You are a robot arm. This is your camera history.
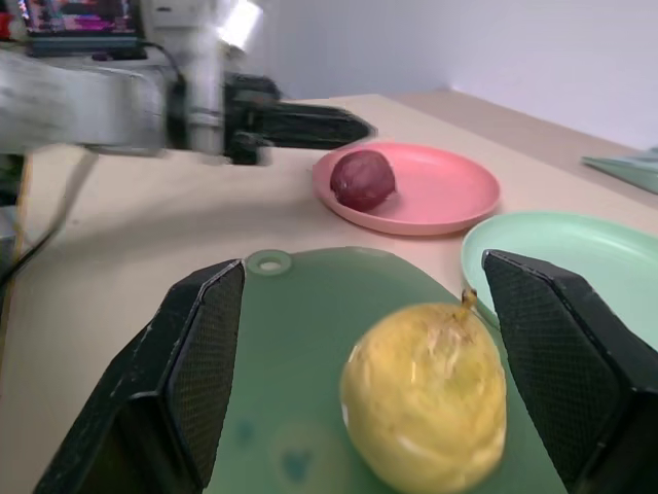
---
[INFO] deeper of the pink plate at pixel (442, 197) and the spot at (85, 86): The pink plate at pixel (442, 197)
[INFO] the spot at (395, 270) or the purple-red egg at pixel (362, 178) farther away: The purple-red egg at pixel (362, 178)
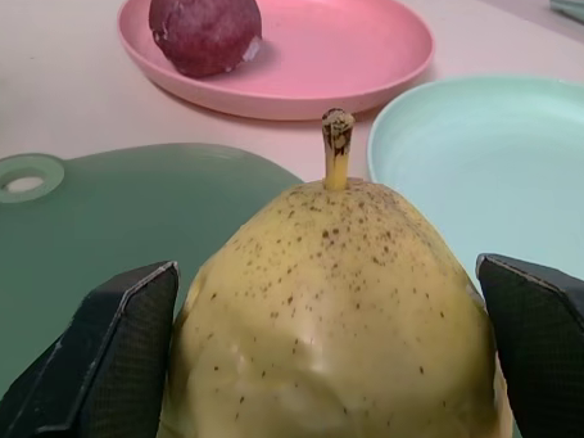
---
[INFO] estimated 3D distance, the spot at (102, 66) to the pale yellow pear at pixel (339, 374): 29.2 centimetres
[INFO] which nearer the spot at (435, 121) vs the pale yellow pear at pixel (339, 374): The pale yellow pear at pixel (339, 374)
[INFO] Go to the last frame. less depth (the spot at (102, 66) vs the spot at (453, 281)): The spot at (453, 281)
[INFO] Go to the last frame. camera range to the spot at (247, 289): 8.0 centimetres
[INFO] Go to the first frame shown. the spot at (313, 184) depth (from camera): 42.2 centimetres
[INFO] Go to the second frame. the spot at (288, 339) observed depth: 7.3 centimetres
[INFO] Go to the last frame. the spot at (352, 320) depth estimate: 7.4 centimetres
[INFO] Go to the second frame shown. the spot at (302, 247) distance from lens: 8.1 centimetres
